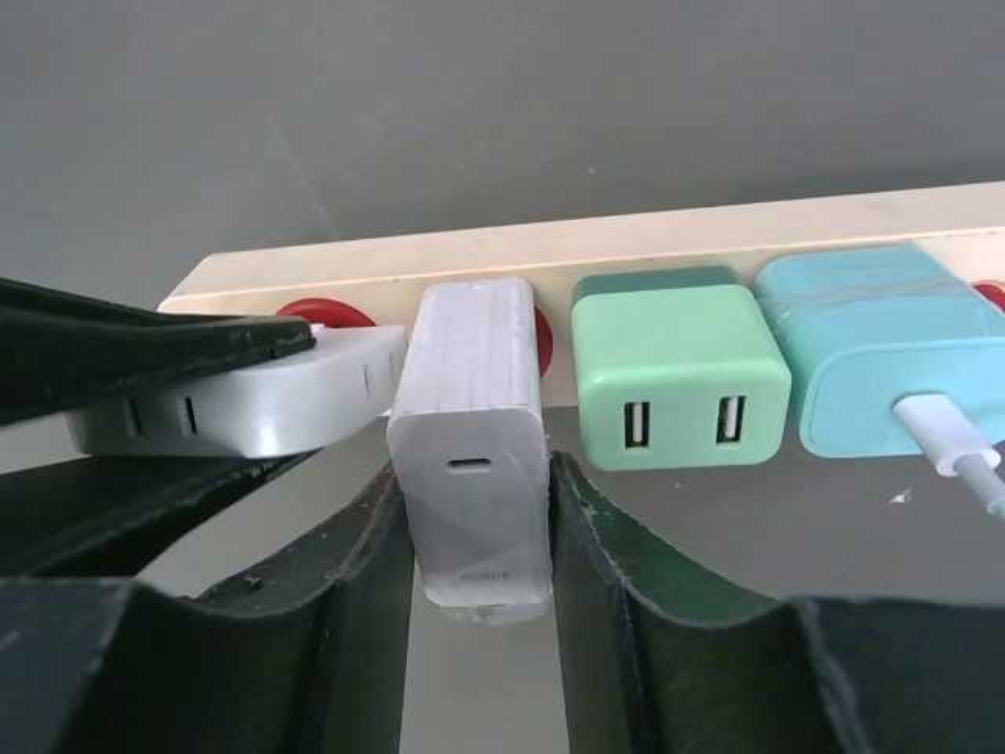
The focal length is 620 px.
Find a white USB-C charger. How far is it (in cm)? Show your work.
Pixel: (465, 428)
Edges: (391, 453), (545, 439)
Size in pixels = √((545 − 391)² + (453 − 439)²) = 155 px
Actual size ≈ 2.9 cm
Depth = focal length × actual size / size in pixels = 620 × 2.9 / 155 = 11.6 cm
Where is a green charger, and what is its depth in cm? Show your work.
Pixel: (682, 373)
Edges: (577, 377), (783, 361)
Size in pixels = √((783 − 577)² + (377 − 361)²) = 207 px
Actual size ≈ 3.9 cm
Depth = focal length × actual size / size in pixels = 620 × 3.9 / 207 = 11.7 cm
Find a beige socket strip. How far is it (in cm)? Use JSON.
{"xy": [382, 275], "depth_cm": 15.4}
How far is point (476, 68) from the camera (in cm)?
20.0
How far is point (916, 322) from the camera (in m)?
0.12
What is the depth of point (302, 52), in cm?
20.9
